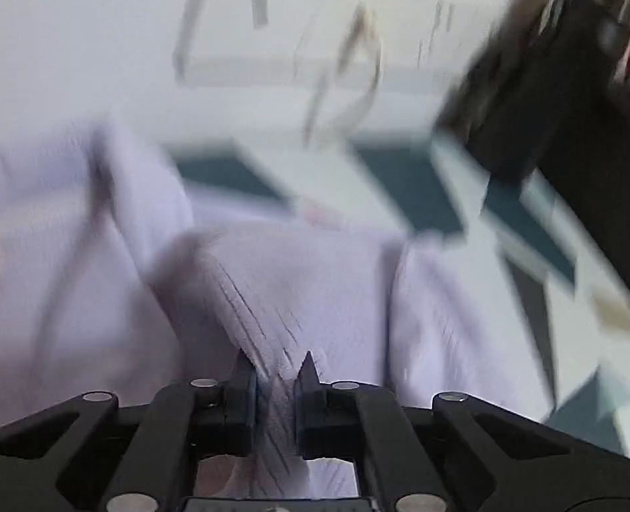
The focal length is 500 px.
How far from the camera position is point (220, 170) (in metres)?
0.340

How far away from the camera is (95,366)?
0.197 metres

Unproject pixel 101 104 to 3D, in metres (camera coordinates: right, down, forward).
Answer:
(-0.133, -0.095, 0.280)

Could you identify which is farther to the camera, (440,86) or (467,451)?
(440,86)

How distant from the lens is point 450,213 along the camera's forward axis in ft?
1.371

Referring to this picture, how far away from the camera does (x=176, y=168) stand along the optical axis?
0.325m

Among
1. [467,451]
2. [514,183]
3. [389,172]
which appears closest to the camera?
[467,451]

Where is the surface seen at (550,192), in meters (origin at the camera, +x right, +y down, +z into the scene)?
(0.281, -0.072, 0.537)

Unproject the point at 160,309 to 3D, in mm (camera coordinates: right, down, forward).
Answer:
(-73, 25, 225)

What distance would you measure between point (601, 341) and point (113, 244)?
41.1 cm

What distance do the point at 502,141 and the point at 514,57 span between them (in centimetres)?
8.6

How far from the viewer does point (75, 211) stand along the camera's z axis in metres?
0.256

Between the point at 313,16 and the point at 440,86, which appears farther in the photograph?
the point at 440,86

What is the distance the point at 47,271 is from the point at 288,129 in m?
0.233

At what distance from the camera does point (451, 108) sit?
493 mm

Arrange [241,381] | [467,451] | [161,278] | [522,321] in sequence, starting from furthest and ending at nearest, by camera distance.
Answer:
[522,321], [161,278], [241,381], [467,451]

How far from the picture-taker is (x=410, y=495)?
0.064m

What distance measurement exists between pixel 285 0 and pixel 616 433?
40.9 cm

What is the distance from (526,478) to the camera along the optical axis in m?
0.065

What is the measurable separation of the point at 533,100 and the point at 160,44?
0.341m

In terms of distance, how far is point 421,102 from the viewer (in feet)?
1.506

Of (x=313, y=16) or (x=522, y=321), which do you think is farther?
(x=522, y=321)

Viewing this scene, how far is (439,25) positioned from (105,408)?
406 millimetres
